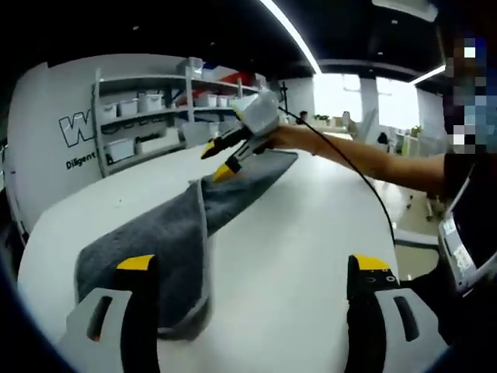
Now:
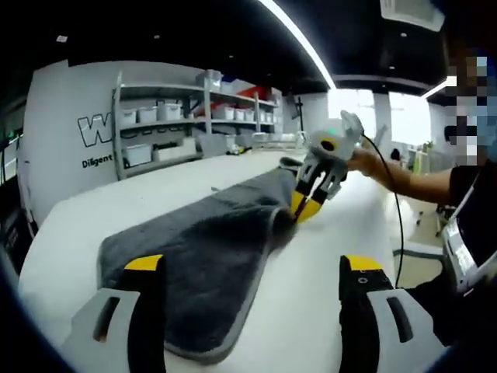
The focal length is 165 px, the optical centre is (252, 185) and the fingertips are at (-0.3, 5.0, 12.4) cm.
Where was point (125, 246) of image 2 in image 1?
[100, 258]
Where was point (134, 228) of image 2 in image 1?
[109, 236]
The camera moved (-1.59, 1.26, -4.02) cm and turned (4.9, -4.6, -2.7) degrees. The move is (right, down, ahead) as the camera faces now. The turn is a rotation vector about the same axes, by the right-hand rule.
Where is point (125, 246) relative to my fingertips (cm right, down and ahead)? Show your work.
Same point in image 1: (100, 258)
Lens distortion: too large to triangulate
Depth ≈ 19.9 cm
Right of the camera ≈ -21.0 cm
Down from the camera ≈ 10.1 cm
From the fingertips = (right, down, depth) − fingertips = (-21.0, 10.1, 19.9) − (-0.3, 5.0, 12.4) = (-20.7, 5.1, 7.5) cm
Between the fingers? no
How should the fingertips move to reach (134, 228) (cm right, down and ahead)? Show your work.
Same point in image 1: (109, 236)
Lens distortion: too large to triangulate
Depth ≈ 25.8 cm
Right of the camera ≈ -23.2 cm
Down from the camera ≈ 8.5 cm
From the fingertips = (right, down, depth) − fingertips = (-23.2, 8.5, 25.8) − (-0.3, 5.0, 12.4) = (-22.9, 3.5, 13.4) cm
Between the fingers? no
